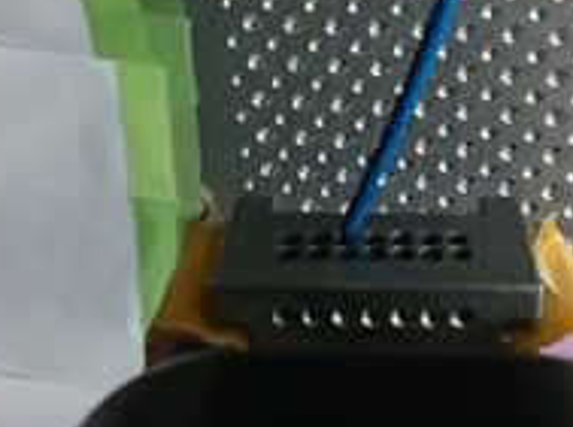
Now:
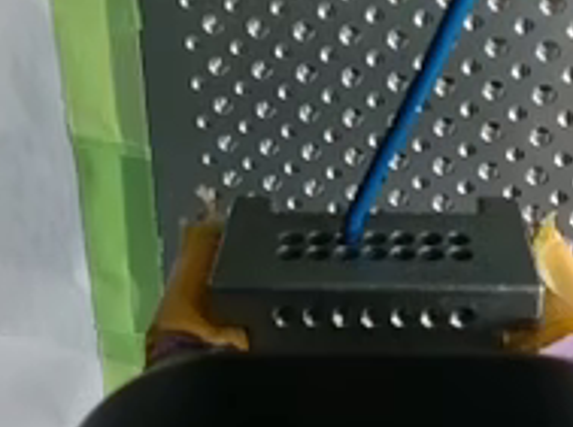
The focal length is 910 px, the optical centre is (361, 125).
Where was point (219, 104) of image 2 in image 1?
[264, 148]
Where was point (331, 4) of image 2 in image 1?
[364, 53]
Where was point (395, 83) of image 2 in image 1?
[423, 120]
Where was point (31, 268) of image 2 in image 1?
[89, 311]
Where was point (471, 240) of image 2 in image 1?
on the gripper
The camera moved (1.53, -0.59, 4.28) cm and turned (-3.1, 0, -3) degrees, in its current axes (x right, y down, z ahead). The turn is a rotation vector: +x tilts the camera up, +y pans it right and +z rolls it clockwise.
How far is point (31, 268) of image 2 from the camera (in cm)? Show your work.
Match in image 1: (89, 311)
Lens distortion: small
With the camera's turn undone = (89, 311) rotated by (3.1, 0, 3) degrees = (83, 246)
Disparity in x = 83 - 31 = 52 px
Pixels from centre = 83 - 361 = -278 px
Depth = (focal length * move right - pixels from centre * move ahead) / disparity = (910 * 1.53 - (-278) * 4.28) / 52 = (1392.3 - (-1189.84)) / 52 = 2582.14 / 52 = 49.7 cm
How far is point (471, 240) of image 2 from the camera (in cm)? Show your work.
Match in image 1: it moves with the camera, so can't triangulate
Depth by eye ~ 11.9 cm
